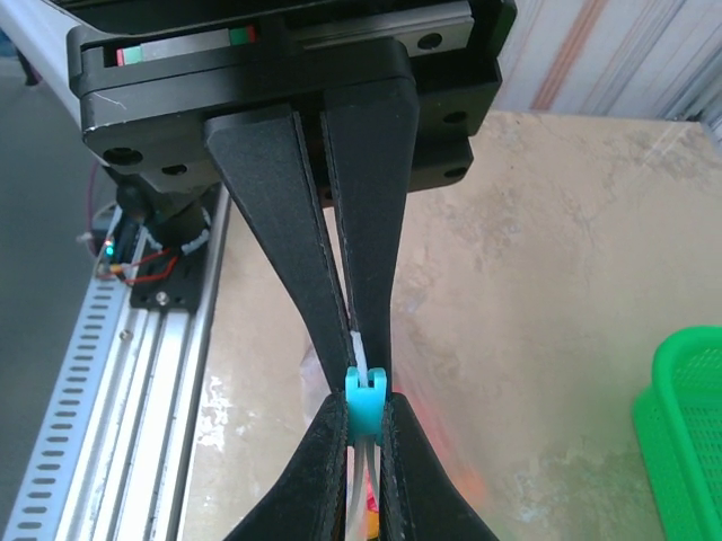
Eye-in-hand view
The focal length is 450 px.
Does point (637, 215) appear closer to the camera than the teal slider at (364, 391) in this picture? no
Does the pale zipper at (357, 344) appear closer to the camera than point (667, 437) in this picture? yes
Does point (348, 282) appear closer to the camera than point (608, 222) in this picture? yes
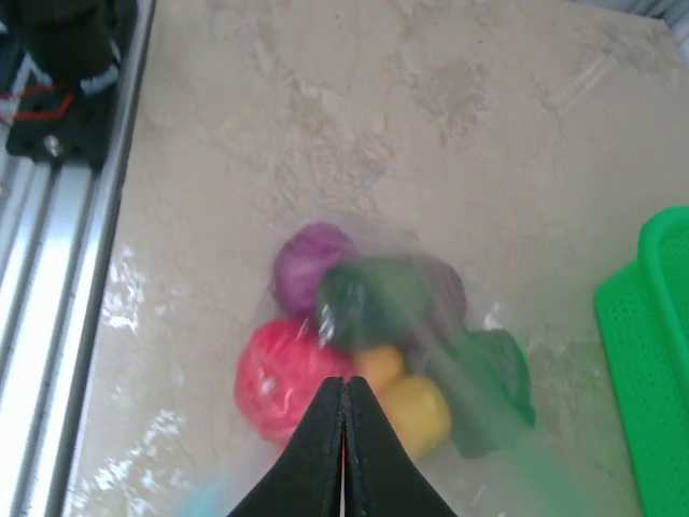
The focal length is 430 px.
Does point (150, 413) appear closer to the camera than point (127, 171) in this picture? yes
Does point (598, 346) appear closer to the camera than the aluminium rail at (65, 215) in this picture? no
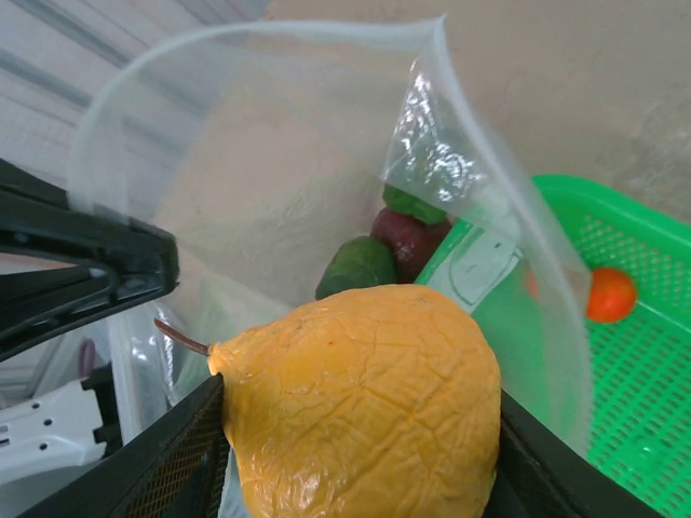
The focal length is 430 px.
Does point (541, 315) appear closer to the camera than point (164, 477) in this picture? no
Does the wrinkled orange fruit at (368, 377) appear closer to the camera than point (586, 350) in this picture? yes
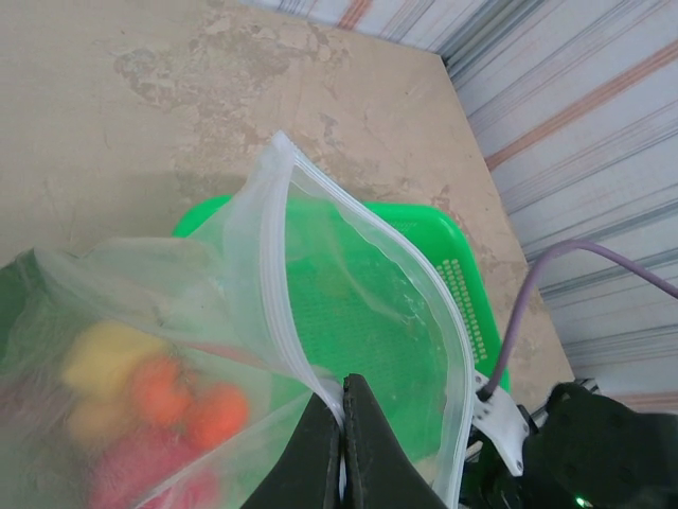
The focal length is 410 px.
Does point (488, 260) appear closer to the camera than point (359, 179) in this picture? no
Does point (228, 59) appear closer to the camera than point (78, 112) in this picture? no
